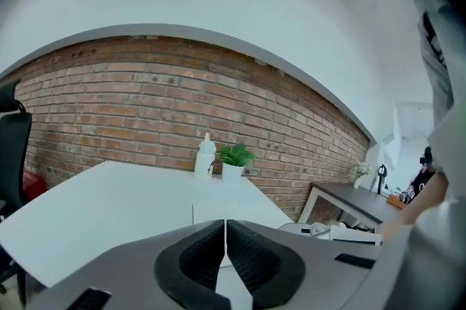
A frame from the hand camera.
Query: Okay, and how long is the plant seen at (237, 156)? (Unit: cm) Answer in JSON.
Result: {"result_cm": 15.0}
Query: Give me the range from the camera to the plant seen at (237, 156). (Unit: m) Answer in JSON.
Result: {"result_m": 0.561}
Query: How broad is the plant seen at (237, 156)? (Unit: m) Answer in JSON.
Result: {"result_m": 0.100}
